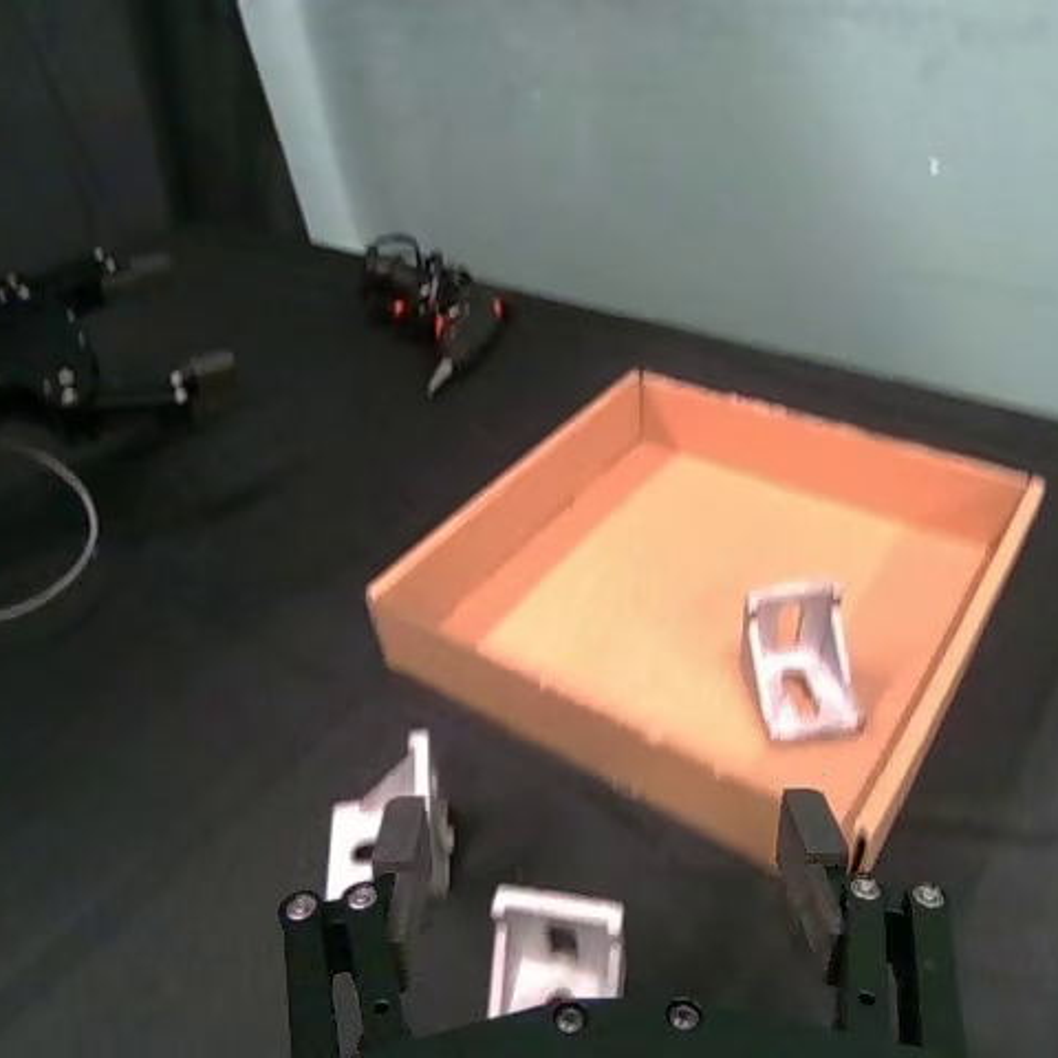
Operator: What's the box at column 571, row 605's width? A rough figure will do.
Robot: Approx. 20 centimetres
